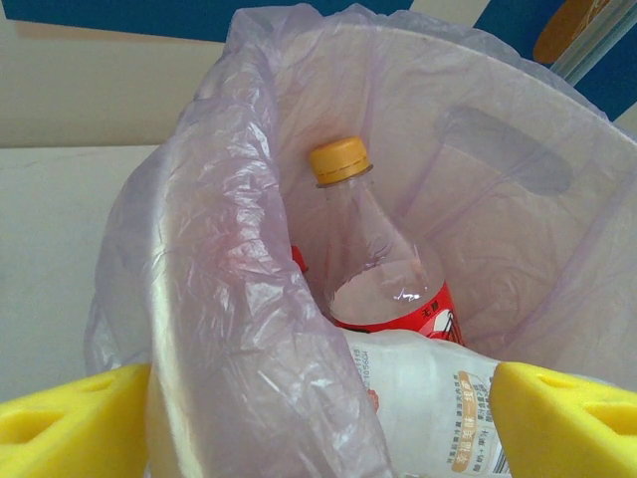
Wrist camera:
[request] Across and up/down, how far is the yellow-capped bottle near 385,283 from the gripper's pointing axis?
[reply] right: 3.3cm and down: 4.0cm
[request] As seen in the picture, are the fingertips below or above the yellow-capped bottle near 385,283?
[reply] below
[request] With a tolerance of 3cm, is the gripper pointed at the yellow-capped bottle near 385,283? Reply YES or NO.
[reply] NO
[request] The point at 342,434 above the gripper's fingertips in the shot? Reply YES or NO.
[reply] NO
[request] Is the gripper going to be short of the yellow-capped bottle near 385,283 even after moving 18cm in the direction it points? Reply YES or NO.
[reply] NO
